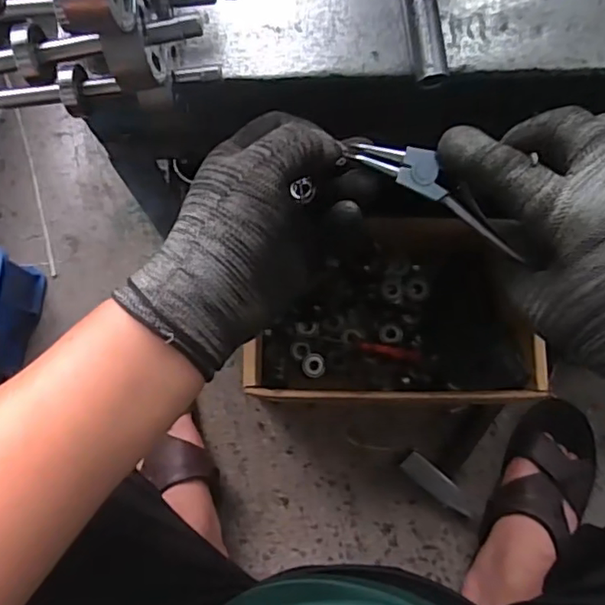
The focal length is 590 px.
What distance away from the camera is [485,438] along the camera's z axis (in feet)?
2.675

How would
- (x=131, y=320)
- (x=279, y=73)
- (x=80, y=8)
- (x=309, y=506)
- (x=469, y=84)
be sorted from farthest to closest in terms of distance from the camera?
(x=309, y=506), (x=469, y=84), (x=279, y=73), (x=131, y=320), (x=80, y=8)

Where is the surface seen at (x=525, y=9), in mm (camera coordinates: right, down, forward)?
(147, -194, 411)

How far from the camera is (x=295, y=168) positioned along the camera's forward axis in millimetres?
301

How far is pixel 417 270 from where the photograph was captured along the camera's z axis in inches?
29.99

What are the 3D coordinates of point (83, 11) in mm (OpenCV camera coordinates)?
(-94, -123, 249)

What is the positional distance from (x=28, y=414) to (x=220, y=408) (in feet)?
1.746

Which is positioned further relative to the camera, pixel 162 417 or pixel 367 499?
pixel 367 499

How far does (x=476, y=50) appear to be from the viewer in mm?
405

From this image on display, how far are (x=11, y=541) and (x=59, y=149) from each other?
685mm

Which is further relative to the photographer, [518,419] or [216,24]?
[518,419]

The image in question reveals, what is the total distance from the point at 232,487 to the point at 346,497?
154 mm

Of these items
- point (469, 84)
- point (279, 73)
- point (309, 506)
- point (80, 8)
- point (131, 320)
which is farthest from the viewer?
point (309, 506)

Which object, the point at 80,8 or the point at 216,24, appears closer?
the point at 80,8

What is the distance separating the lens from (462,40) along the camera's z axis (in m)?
0.408

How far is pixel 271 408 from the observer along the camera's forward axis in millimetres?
801

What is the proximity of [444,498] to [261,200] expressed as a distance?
2.010 feet

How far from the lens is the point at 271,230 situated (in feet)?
0.961

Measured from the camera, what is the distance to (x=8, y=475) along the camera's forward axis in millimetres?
264

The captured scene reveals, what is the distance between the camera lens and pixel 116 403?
0.930 feet

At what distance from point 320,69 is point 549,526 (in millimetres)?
599

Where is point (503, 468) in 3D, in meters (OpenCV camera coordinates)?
(0.270, 0.229, 0.815)

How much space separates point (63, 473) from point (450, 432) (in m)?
0.616
